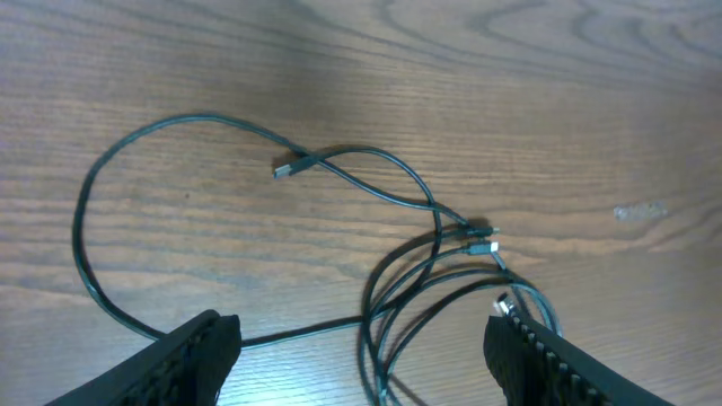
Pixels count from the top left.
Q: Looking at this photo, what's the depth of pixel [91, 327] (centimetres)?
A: 24.0 cm.
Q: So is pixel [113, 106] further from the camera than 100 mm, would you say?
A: Yes.
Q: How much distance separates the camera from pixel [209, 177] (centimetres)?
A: 27.6 cm.
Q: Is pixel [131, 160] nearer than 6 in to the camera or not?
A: No.
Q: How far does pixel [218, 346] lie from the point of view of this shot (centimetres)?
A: 9.4 cm.
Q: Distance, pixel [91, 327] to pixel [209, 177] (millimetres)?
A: 125 mm.
